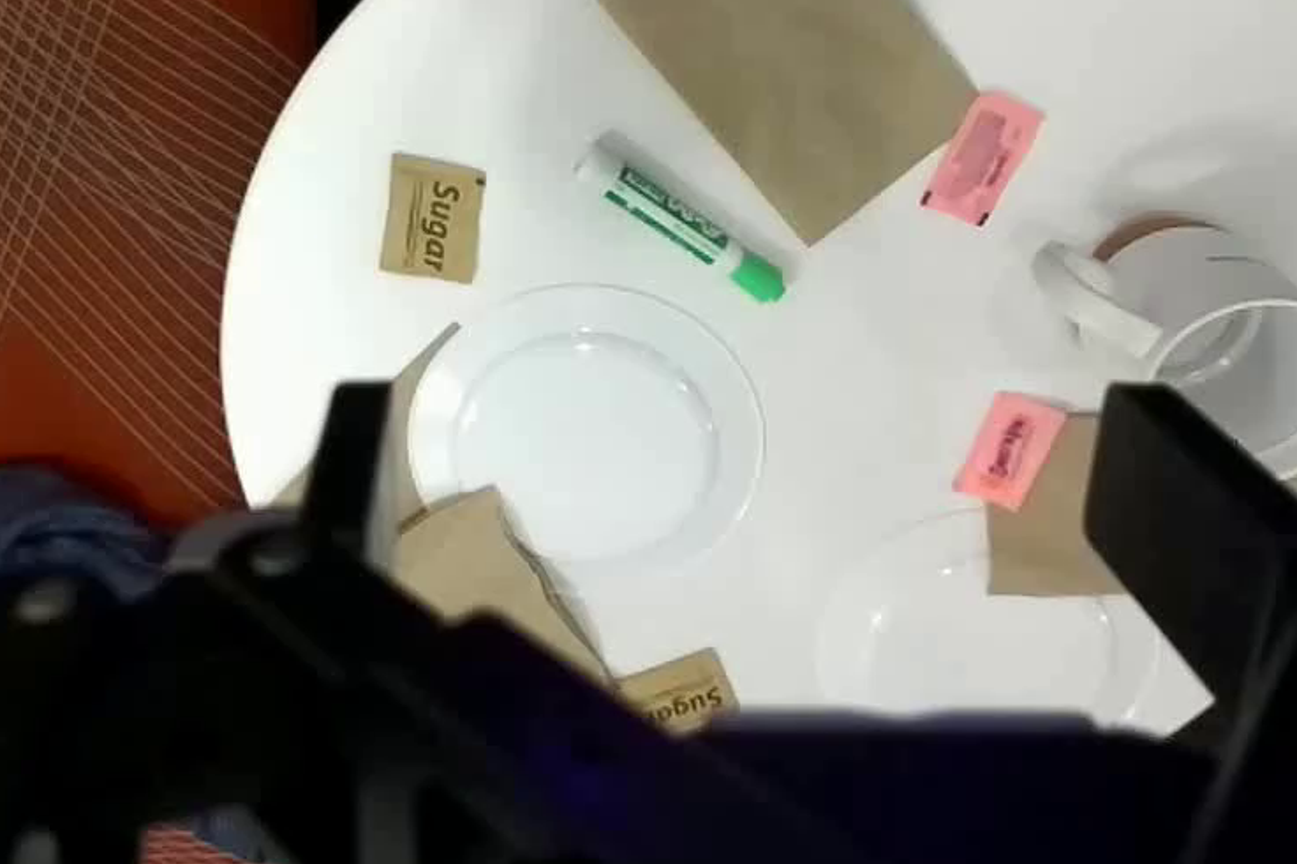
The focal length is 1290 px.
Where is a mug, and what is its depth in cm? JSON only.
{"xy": [1195, 318], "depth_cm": 53.3}
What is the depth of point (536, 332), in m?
0.664
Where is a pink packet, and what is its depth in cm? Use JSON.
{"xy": [1000, 127], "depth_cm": 61.1}
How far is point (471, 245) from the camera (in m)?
0.648
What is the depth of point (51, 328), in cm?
98.5
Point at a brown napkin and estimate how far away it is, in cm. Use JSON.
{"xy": [763, 13], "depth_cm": 59.8}
